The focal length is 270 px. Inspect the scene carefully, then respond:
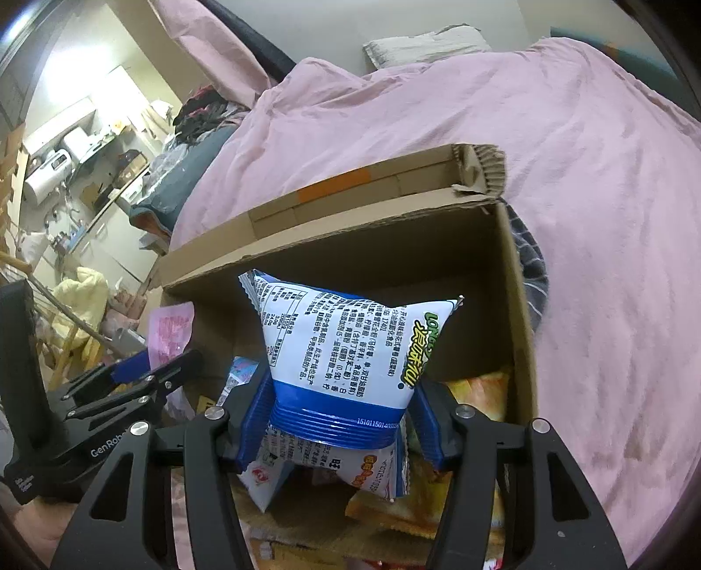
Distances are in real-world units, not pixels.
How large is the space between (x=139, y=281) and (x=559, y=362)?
8.935 feet

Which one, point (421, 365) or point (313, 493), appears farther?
point (313, 493)

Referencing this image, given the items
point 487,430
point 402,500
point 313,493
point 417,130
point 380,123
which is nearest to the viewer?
point 487,430

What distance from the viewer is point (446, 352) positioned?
7.52 inches

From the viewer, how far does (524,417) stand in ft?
0.291

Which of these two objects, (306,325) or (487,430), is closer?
(487,430)

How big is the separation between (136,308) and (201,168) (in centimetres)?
190.5

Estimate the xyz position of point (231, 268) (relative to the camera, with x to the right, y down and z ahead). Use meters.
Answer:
(-0.076, -0.017, 0.181)

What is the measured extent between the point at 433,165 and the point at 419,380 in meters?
0.246

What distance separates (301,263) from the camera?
0.176m

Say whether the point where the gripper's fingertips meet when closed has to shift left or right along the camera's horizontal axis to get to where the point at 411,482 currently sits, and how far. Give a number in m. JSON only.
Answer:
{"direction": "right", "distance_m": 0.035}

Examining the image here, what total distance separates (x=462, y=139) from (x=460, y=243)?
351mm

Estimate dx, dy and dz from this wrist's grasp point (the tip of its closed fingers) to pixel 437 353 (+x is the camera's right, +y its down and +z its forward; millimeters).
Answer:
(74, 11, 65)

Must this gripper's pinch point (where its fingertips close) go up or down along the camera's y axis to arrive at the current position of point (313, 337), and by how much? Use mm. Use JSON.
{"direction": "up", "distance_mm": 20}

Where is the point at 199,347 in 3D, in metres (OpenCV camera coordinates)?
(-0.143, 0.057, 0.245)

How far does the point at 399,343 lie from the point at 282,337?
0.043 m

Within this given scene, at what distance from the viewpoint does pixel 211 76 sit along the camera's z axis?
2.067 feet

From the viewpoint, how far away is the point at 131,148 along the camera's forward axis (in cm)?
192.8

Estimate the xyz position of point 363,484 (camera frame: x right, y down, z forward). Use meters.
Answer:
(0.011, 0.087, 0.100)

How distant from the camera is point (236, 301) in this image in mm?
254

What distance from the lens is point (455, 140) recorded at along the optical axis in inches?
14.98

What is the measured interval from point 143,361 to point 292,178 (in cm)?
42.1

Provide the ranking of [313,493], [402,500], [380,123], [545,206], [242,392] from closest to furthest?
1. [242,392]
2. [402,500]
3. [313,493]
4. [545,206]
5. [380,123]

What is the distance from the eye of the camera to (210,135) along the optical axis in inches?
24.67

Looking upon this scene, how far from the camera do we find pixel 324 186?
0.309 meters

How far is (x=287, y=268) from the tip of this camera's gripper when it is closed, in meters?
0.083
